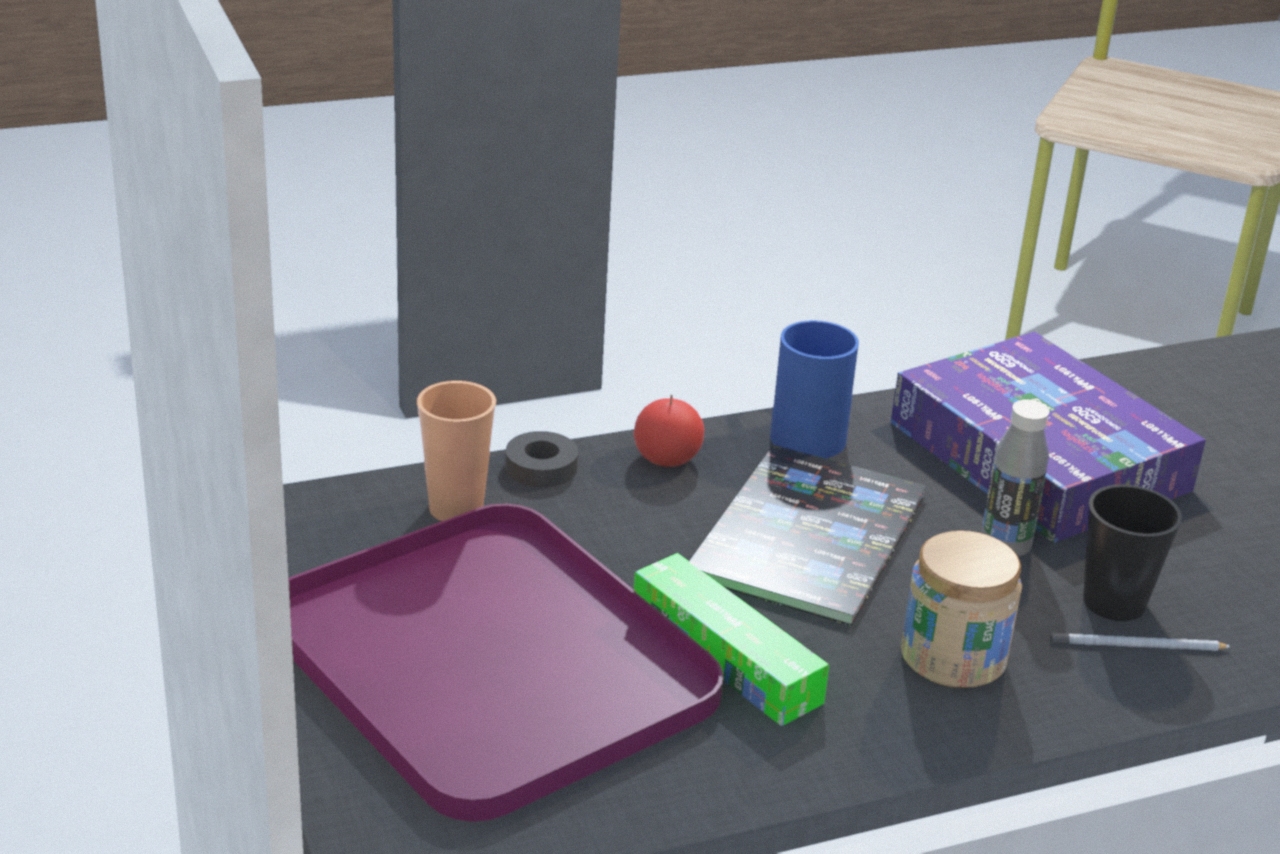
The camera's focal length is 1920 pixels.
The actual distance between the cup at <456, 445> and point <1005, 828> is close to 0.62 m.
The tray at <495, 659> lies at a distance from the box at <1077, 430> of about 0.59 m.
Of point <741, 15> and the tray at <495, 659>, the camera is farther from point <741, 15>.
The distance between the lens and the box at <1077, 430> is 1.75 m.
Depth-wise, point <579, 554> exceeds point <1005, 828> by 0.42 m.
The distance of point <579, 554> from point <423, 337> is about 1.71 m.
Seen from the camera, point <579, 700> lies at a depth of 1.47 m.
